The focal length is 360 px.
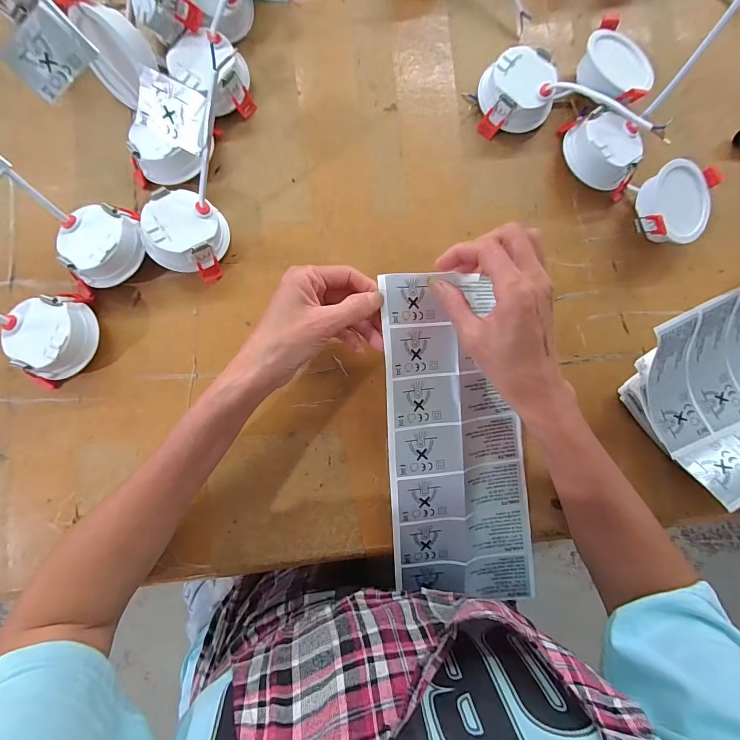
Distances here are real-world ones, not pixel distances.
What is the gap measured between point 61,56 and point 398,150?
0.279 metres

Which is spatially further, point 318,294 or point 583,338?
point 583,338

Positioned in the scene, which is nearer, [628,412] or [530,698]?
[530,698]

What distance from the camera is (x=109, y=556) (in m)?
0.242

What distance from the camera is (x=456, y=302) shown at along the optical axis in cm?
26.8

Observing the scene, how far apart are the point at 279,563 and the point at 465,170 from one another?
41.1 centimetres

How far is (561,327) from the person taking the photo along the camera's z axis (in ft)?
1.136

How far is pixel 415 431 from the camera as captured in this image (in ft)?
0.993

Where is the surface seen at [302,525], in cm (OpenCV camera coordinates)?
(-6.1, 14.0, 32.3)

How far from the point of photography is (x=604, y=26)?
1.114 feet

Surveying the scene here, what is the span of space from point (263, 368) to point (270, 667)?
181 mm

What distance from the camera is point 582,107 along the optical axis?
14.12 inches

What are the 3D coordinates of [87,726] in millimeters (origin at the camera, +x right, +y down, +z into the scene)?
(-154, 194, 196)

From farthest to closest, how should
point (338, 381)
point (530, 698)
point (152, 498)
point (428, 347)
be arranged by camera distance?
point (338, 381)
point (428, 347)
point (152, 498)
point (530, 698)

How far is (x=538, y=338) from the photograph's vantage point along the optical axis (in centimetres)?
24.4

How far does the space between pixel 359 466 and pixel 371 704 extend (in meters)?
0.164

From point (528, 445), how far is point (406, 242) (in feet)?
0.733

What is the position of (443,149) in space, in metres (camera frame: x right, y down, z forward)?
(0.072, -0.217, 0.354)

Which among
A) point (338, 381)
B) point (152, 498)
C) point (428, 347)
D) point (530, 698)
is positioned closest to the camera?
point (530, 698)

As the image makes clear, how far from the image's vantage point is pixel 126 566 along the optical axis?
0.839 ft

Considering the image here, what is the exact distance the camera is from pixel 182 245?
305 mm

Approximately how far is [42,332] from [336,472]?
273 mm

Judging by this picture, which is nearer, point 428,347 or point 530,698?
point 530,698
